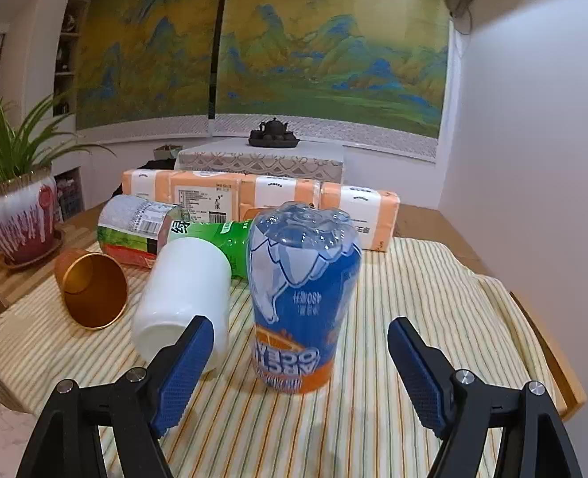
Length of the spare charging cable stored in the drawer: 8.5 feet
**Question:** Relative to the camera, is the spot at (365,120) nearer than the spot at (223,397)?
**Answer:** no

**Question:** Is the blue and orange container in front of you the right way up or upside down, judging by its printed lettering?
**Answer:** upside down

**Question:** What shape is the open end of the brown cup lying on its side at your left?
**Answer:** round

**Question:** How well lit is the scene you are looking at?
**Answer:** The scene is brightly and fairly evenly lit.

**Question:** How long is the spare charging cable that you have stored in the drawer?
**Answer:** 8.5 feet

